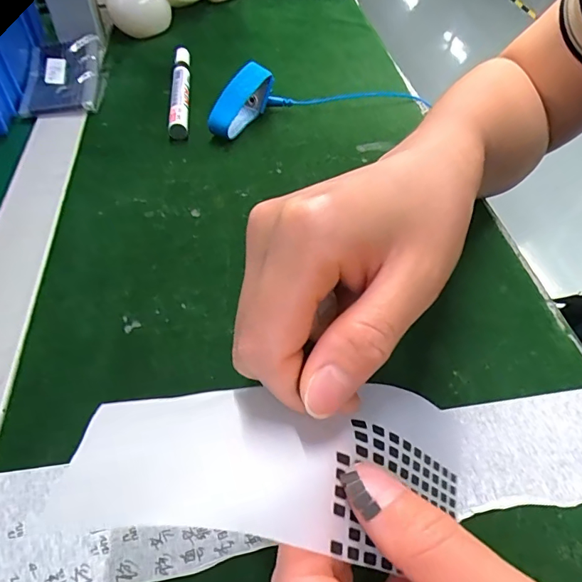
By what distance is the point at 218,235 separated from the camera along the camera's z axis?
29.3 centimetres

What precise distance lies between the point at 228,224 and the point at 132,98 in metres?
0.188

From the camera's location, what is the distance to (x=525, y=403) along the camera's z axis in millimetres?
223

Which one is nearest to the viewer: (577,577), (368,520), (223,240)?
(368,520)

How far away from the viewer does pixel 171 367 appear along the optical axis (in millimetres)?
233

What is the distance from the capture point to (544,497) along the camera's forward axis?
0.194 m

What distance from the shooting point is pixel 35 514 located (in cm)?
18.6

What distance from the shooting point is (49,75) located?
0.401 meters

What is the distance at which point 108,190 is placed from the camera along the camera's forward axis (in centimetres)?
31.5

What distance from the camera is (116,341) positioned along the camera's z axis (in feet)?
0.791

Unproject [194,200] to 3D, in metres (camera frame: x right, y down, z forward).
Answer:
(-0.068, -0.063, 0.316)

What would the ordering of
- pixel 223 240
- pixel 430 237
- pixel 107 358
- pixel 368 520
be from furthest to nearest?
pixel 223 240, pixel 107 358, pixel 430 237, pixel 368 520

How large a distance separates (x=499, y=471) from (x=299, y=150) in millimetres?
266

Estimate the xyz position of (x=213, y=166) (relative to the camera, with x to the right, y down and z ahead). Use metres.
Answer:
(-0.059, -0.095, 0.342)

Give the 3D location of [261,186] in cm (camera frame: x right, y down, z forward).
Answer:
(-2.2, -7.8, 33.2)

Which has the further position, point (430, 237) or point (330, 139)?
point (330, 139)

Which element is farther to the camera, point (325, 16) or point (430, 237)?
point (325, 16)

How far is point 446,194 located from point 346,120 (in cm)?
25.2

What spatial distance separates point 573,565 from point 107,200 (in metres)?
0.322

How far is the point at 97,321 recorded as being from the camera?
0.814 ft

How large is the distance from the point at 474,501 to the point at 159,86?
410mm

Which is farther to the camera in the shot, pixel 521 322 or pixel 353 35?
pixel 353 35

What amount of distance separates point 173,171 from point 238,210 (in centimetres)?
6.7
